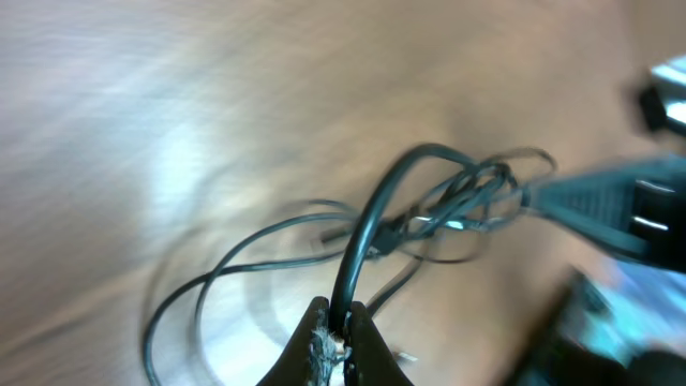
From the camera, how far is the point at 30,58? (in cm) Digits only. 20.0
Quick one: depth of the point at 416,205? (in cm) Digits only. 36.2
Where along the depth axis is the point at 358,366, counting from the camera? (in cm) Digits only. 6.0
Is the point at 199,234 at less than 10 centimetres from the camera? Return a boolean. False
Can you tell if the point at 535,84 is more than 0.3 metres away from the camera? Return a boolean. True
